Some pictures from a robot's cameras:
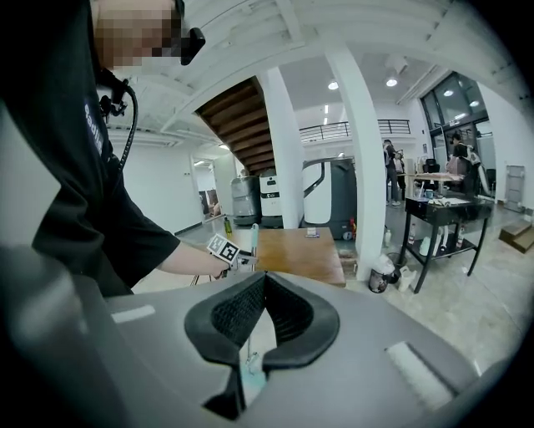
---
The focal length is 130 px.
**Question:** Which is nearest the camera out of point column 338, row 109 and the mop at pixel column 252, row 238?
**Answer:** the mop at pixel column 252, row 238

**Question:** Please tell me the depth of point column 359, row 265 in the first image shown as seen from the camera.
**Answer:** about 105 cm

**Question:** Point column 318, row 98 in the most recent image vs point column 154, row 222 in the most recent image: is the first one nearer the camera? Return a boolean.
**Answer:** false

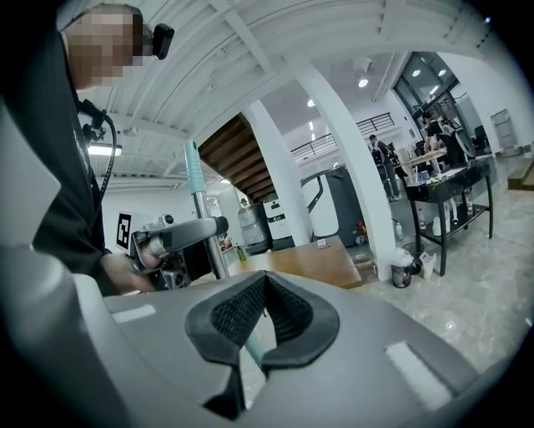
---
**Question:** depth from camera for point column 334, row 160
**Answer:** about 563 cm

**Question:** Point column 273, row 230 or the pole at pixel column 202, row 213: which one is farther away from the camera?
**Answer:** point column 273, row 230

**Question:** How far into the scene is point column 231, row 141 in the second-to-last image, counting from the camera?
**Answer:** about 248 cm

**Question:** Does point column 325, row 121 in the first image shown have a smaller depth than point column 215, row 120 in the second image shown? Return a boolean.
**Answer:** false

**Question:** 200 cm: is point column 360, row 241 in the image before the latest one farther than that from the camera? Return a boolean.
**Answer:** false

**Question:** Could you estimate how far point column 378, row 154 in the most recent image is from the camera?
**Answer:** about 242 cm

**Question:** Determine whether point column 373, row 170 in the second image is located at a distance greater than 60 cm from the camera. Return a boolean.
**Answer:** true

